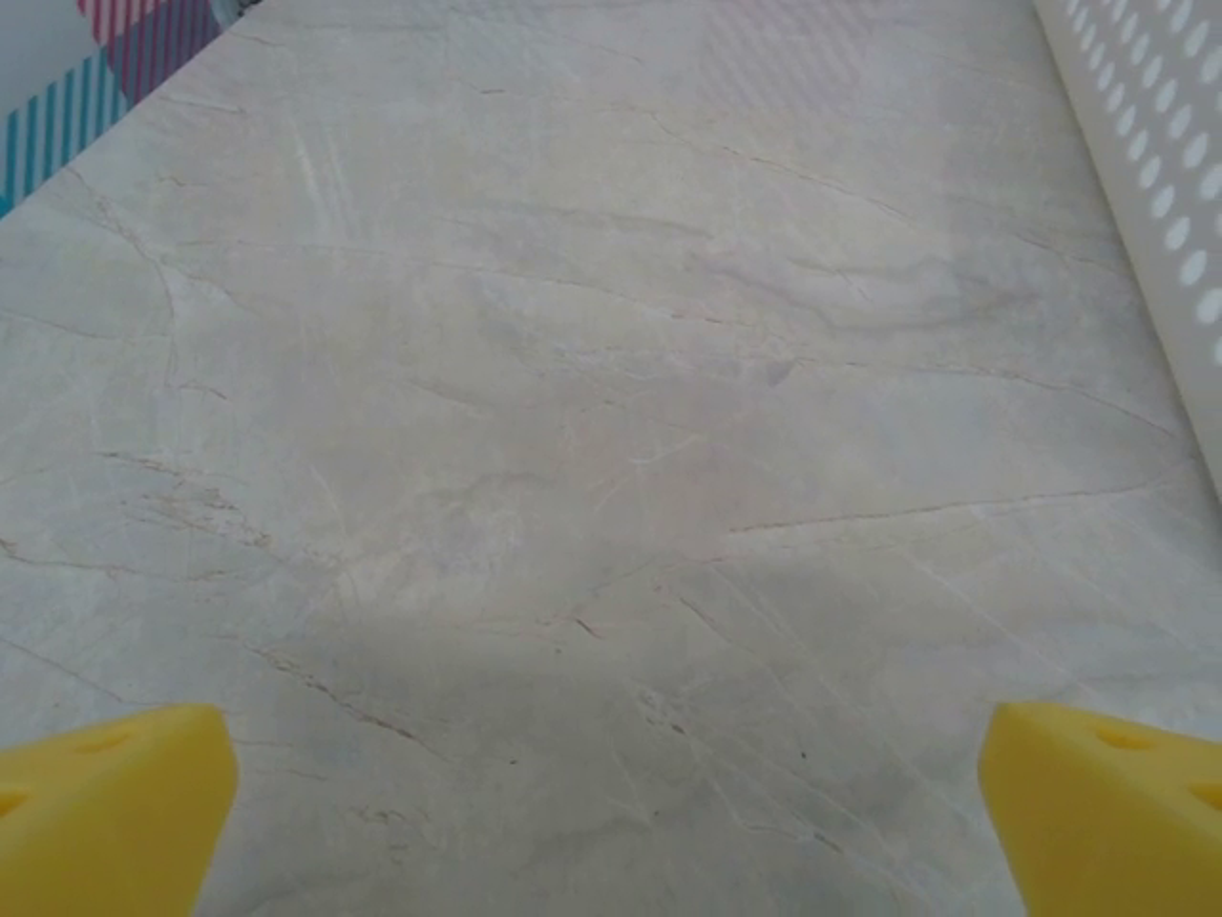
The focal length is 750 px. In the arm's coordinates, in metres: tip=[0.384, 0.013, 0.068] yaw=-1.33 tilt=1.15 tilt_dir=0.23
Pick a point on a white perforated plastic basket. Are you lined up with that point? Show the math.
White perforated plastic basket: at (1138, 62)
Where the gripper would land, going straight down: (600, 844)
Error right in the picture ≈ 0.163 m
Error up in the picture ≈ 0.202 m
Picture right, in the arm's axes = (cos(yaw), sin(yaw)) = (cos(-1.33), sin(-1.33)) = (0.238, -0.971)
Picture up, in the arm's axes = (-sin(yaw), cos(yaw)) = (0.971, 0.238)
Move = error right · picture right + error up · picture up = 0.163 · (0.238, -0.971) + 0.202 · (0.971, 0.238) = (0.235, -0.110) m
Target = tip + move = (0.384, 0.013) + (0.235, -0.110) = (0.619, -0.097) m
Distance to move = √(0.235² + (-0.110)²) = 0.259 m
Lined up (within 0.02 m)? 0.259 ≥ 0.02, so no
